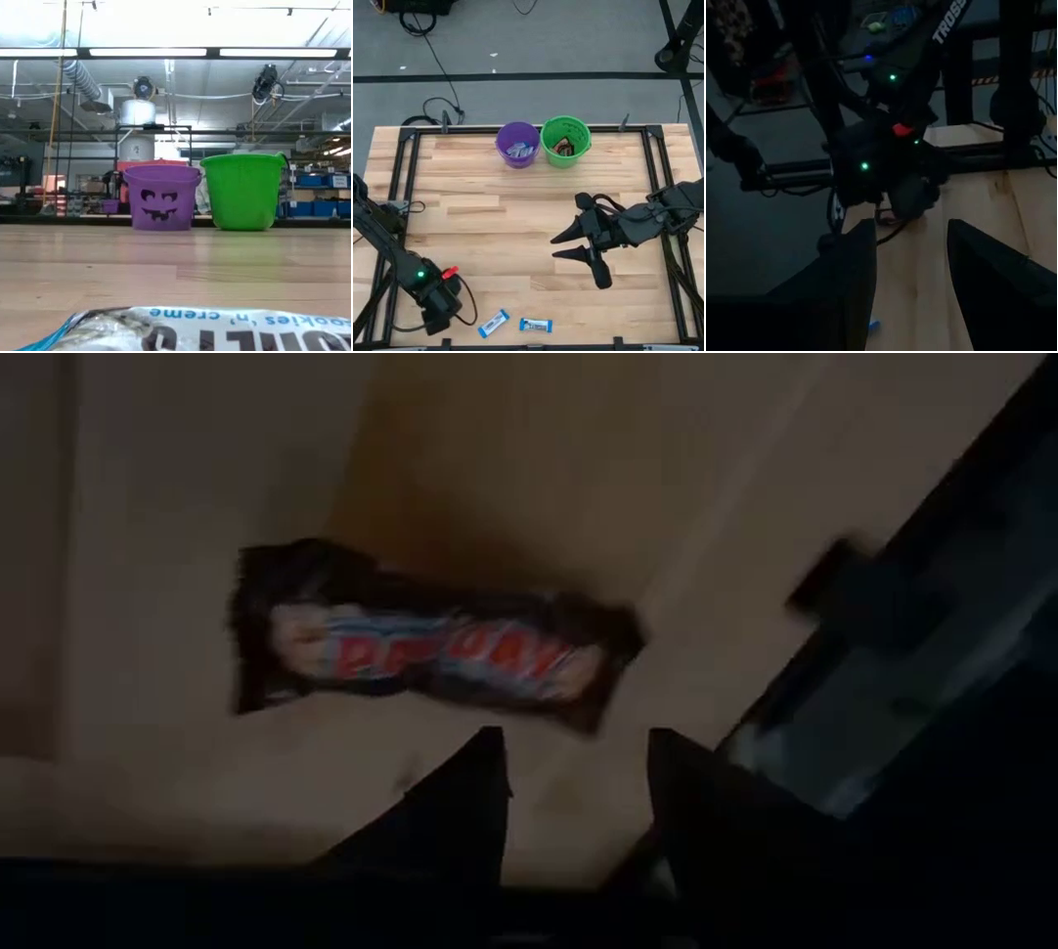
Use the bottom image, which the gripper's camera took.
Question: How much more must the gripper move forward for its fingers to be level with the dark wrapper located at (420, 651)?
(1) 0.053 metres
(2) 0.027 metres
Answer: 2

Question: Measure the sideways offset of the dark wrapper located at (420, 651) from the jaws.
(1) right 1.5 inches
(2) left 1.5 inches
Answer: 2

